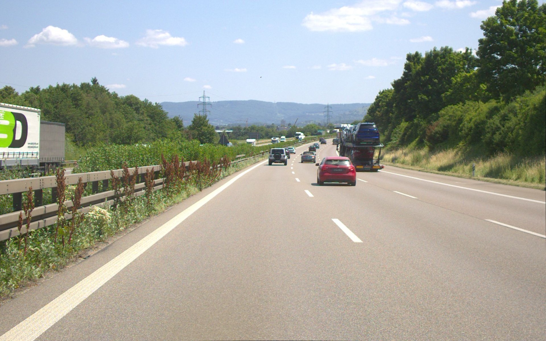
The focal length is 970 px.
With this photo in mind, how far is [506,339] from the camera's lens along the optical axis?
321 inches

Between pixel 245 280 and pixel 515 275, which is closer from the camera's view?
pixel 245 280

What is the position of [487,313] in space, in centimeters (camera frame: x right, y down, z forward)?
(215, 144, 969)

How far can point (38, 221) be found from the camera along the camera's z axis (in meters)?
13.5

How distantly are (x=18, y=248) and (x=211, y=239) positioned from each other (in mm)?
6141

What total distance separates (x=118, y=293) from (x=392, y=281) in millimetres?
3395

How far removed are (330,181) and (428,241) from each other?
28.1 metres

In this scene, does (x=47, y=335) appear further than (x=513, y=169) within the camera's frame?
No

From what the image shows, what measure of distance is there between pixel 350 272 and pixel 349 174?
3232 centimetres

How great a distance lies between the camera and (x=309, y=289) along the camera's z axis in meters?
11.0

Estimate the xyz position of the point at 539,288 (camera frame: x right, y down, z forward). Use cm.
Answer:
(317, 143, 1151)

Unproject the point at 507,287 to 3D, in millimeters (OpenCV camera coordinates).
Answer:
(2806, 1420, 11584)

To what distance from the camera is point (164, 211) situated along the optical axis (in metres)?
24.2

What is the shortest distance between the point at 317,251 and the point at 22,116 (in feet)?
113

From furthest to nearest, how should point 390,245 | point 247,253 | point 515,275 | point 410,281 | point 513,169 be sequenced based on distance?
1. point 513,169
2. point 390,245
3. point 247,253
4. point 515,275
5. point 410,281

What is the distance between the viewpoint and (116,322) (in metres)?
8.88

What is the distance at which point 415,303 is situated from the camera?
34.0 ft

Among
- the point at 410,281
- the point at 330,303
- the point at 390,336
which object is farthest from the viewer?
the point at 410,281

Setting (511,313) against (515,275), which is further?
(515,275)

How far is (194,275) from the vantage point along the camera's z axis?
1236 cm

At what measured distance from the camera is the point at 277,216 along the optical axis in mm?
23729

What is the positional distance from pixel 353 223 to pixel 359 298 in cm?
1116

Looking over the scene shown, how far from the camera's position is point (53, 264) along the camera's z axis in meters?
12.6
